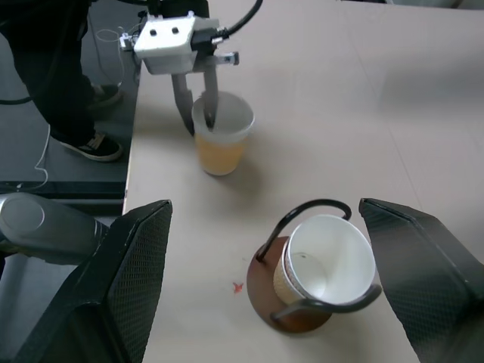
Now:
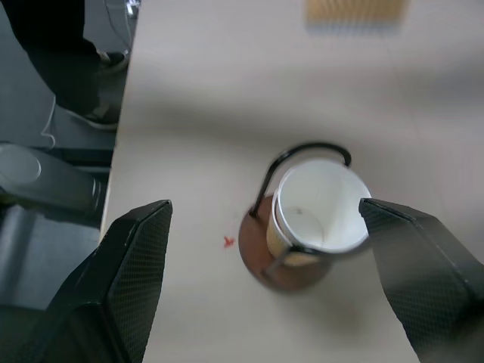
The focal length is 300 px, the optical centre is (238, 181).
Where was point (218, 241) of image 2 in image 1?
[227, 287]
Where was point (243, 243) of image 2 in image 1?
[251, 286]
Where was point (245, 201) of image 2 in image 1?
[250, 244]
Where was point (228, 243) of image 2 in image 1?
[237, 289]
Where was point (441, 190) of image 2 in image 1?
hidden
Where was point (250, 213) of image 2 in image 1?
[257, 257]
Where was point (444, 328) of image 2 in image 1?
on the gripper
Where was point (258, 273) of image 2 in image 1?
[267, 317]
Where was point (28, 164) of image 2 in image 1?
[32, 212]
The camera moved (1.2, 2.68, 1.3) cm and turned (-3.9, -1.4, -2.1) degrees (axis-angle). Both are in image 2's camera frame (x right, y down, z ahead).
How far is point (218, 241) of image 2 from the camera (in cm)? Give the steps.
Same point in image 1: (227, 287)
Lens distortion: small
Corrected for the turn = (227, 287) rotated by (3.9, 1.4, 2.1) degrees = (231, 264)
Disparity in y = 264 - 241 = 23 px
Pixels from centre = 264 - 181 = 83 px
Depth = (focal length * move down - pixels from centre * move ahead) / disparity = (300 * 2.68 - 83 * 1.3) / 23 = (804 - 107.9) / 23 = 696.1 / 23 = 30.3 cm
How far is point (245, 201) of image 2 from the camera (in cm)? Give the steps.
Same point in image 1: (250, 244)
Lens distortion: small
Corrected for the turn = (250, 244) rotated by (3.9, 1.4, 2.1) degrees = (255, 224)
Disparity in y = 224 - 201 = 23 px
Pixels from centre = 224 - 181 = 43 px
Depth = (focal length * move down - pixels from centre * move ahead) / disparity = (300 * 2.68 - 43 * 1.3) / 23 = (804 - 55.9) / 23 = 748.1 / 23 = 32.5 cm
